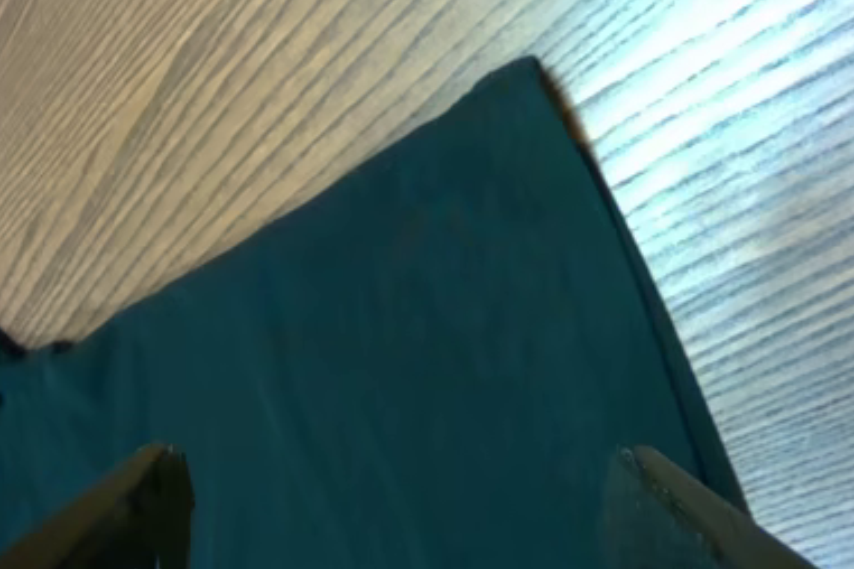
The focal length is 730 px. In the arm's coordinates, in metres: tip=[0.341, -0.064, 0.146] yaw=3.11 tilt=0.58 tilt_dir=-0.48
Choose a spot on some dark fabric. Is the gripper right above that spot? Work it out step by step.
Dark fabric: pixel (397, 372)
Going straight down, the gripper lands at: (649, 249)
Offset right in the picture ~ -0.090 m
Offset up in the picture ~ -0.061 m
Picture right, in the arm's axes = (cos(yaw), sin(yaw)) = (cos(3.11), sin(3.11)) = (-1.000, 0.032)
Picture up, in the arm's axes = (-sin(yaw), cos(yaw)) = (-0.032, -1.000)
Move = offset right * picture right + offset up * picture up = -0.090 * (-1.000, 0.032) + (-0.061) * (-0.032, -1.000) = (0.092, 0.058) m
Goal = tip + move = (0.341, -0.064) + (0.092, 0.058) = (0.433, -0.006) m
Length of the move = sqrt(0.092**2 + 0.058**2) = 0.109 m
Lined up (within 0.02 m)? 0.109 >= 0.02, so no
